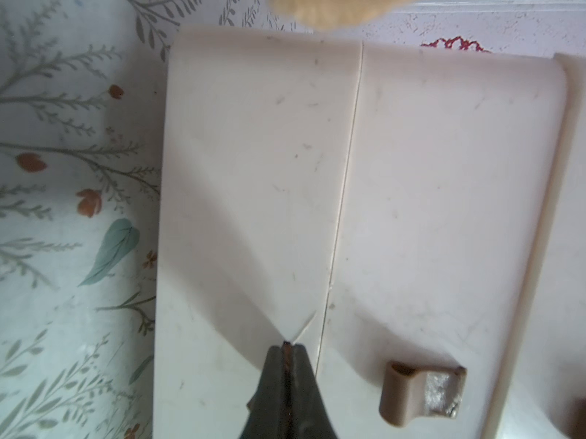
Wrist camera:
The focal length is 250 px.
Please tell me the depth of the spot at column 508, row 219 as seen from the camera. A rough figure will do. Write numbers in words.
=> Eighty-eight millimetres.
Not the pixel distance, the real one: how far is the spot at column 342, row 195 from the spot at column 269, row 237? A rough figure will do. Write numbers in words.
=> Thirty-two millimetres.
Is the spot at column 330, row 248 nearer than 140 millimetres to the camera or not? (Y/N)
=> Y.
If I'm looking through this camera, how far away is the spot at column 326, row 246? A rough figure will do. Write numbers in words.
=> Ninety-five millimetres.
